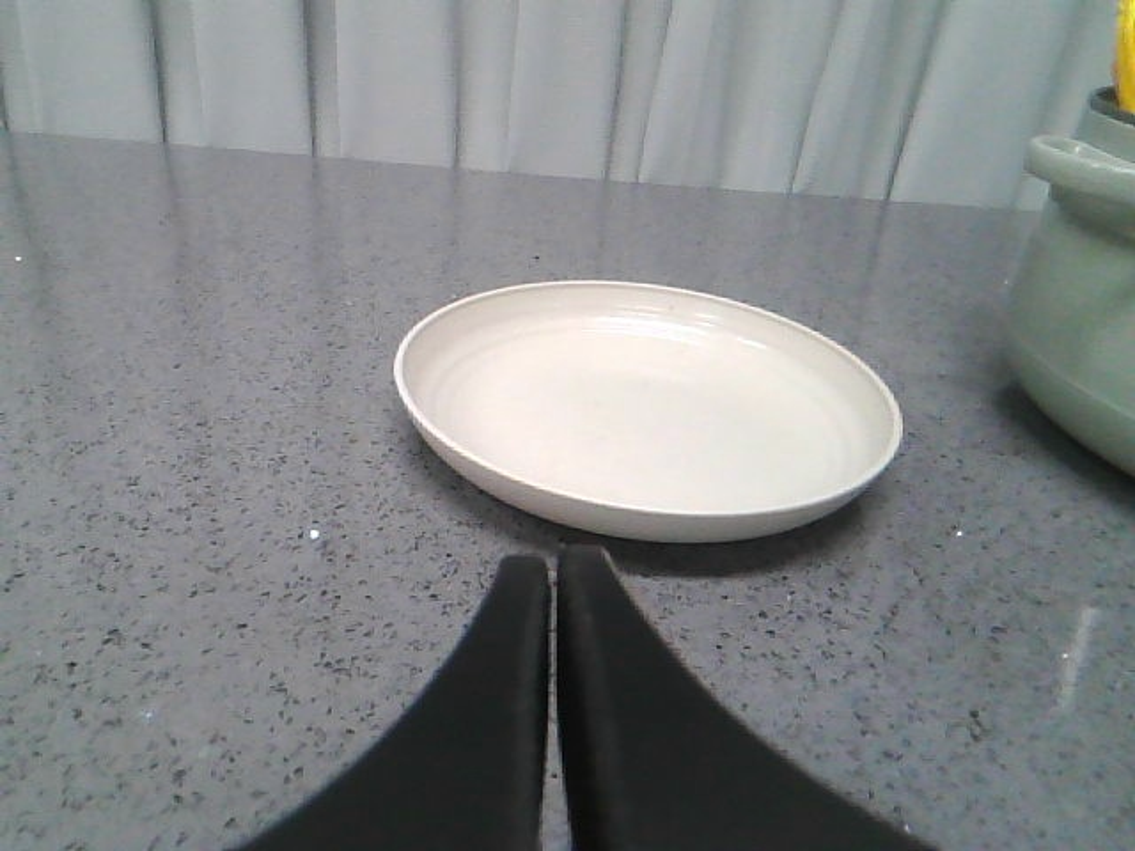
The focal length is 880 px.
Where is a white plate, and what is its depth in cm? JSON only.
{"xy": [644, 412], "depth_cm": 36.5}
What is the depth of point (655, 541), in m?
0.295
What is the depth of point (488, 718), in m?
0.077
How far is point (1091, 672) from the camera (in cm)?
25.8
